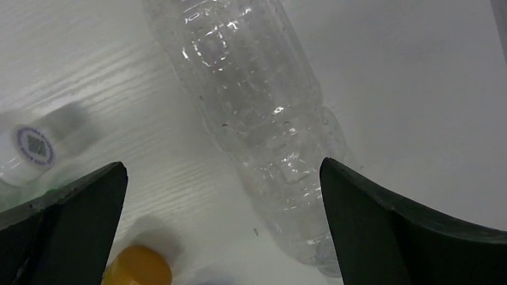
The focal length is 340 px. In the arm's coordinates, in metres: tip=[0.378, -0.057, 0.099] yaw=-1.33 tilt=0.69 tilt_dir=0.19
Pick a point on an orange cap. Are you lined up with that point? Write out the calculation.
Orange cap: pixel (139, 276)
Going straight down, the gripper lands at: (222, 131)
Error right in the image ≈ -0.053 m
Error up in the image ≈ -0.083 m
Image right, in the arm's axes = (cos(yaw), sin(yaw)) = (cos(-1.33), sin(-1.33)) = (0.238, -0.971)
Image up, in the arm's axes = (-sin(yaw), cos(yaw)) = (0.971, 0.238)
Move = error right × image right + error up × image up = -0.053 × (0.238, -0.971) + (-0.083) × (0.971, 0.238) = (-0.093, 0.032) m
New position = tip + move = (0.378, -0.057) + (-0.093, 0.032) = (0.285, -0.025) m
Distance to move = √((-0.093)² + 0.032²) = 0.098 m
Lined up (within 0.02 m)? 0.098 ≥ 0.02, so no
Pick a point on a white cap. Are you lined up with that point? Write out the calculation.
White cap: pixel (20, 153)
Going straight down, the gripper lands at: (222, 131)
Error right in the image ≈ -0.104 m
Error up in the image ≈ 0.001 m
Image right, in the arm's axes = (cos(yaw), sin(yaw)) = (cos(-1.33), sin(-1.33)) = (0.238, -0.971)
Image up, in the arm's axes = (-sin(yaw), cos(yaw)) = (0.971, 0.238)
Move = error right × image right + error up × image up = -0.104 × (0.238, -0.971) + 0.001 × (0.971, 0.238) = (-0.024, 0.101) m
New position = tip + move = (0.378, -0.057) + (-0.024, 0.101) = (0.354, 0.044) m
Distance to move = √((-0.024)² + 0.101²) = 0.104 m
Lined up (within 0.02 m)? 0.104 ≥ 0.02, so no
